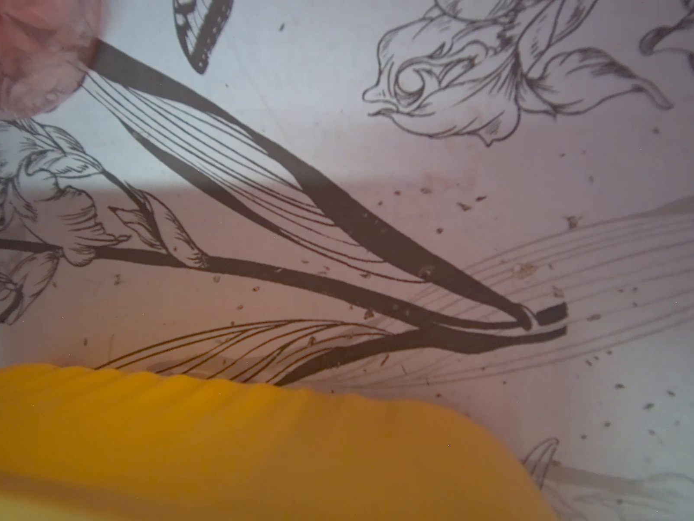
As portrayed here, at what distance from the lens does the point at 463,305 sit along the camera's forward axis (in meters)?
0.094

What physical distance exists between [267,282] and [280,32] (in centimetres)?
8.1

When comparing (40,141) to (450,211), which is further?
(40,141)

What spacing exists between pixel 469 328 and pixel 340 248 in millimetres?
49

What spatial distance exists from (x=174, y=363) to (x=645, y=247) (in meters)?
0.163

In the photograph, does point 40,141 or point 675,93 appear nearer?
point 675,93

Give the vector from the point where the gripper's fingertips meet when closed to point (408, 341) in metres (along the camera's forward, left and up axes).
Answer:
(0.002, -0.019, 0.024)

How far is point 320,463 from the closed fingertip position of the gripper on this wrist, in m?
0.026

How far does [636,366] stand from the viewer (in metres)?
0.086

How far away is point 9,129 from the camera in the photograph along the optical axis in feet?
0.407

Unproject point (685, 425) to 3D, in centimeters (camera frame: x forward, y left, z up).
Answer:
(8.5, -9.8, -4.5)

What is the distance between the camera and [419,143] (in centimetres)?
9.3

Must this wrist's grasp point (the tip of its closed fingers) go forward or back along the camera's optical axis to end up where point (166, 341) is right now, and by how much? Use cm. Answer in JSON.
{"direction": "forward", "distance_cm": 2.1}

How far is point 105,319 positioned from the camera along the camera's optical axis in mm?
122

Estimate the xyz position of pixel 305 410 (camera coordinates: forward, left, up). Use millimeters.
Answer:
(90, 13, -42)

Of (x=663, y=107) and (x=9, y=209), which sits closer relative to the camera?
(x=663, y=107)

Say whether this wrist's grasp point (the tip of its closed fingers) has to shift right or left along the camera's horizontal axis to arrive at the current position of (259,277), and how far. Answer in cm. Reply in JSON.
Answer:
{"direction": "left", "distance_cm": 3.4}

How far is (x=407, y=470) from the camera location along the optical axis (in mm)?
68

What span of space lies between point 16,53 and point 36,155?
0.039 meters

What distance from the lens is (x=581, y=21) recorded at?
0.082 meters

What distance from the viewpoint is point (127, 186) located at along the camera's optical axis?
0.115 metres

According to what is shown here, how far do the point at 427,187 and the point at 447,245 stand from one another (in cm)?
1.9

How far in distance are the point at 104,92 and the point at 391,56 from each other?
0.111m

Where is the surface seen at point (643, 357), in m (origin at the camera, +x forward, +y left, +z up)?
(0.085, -0.087, -0.026)

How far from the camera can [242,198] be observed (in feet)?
0.348
